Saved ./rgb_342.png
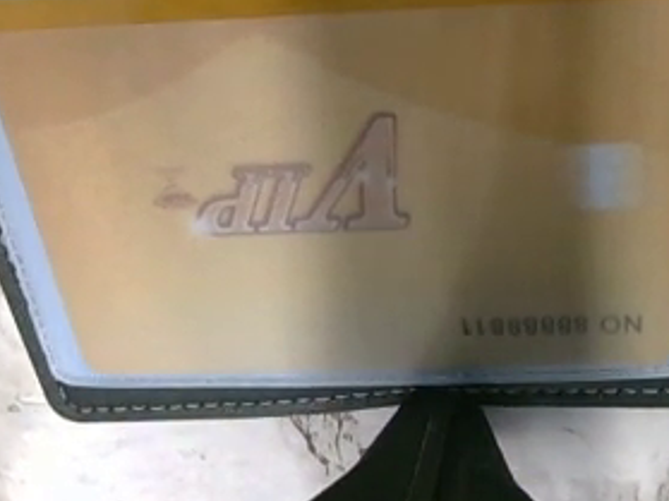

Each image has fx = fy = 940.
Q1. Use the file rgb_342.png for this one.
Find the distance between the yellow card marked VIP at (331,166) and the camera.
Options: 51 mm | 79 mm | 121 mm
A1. 121 mm

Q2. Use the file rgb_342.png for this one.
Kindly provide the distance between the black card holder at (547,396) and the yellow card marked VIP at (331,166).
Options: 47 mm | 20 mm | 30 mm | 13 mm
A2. 47 mm

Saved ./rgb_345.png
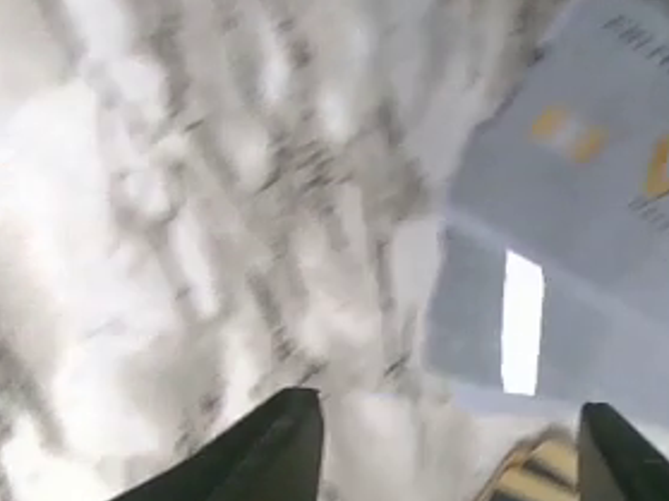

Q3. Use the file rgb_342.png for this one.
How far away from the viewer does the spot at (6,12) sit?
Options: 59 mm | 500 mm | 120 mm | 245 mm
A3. 120 mm

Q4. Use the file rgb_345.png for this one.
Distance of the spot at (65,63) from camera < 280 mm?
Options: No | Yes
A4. Yes

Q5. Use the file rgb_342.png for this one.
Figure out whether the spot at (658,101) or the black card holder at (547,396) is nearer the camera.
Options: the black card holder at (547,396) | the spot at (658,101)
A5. the spot at (658,101)

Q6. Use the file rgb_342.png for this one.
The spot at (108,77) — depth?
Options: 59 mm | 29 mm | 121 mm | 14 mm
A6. 121 mm

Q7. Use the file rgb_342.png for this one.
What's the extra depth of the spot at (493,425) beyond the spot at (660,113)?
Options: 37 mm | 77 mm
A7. 37 mm

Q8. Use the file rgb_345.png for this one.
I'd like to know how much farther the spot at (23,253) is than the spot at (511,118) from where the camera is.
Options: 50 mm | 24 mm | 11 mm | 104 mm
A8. 50 mm

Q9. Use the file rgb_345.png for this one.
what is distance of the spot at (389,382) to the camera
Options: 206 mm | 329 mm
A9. 206 mm

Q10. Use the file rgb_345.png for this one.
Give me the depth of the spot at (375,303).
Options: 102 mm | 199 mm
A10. 199 mm

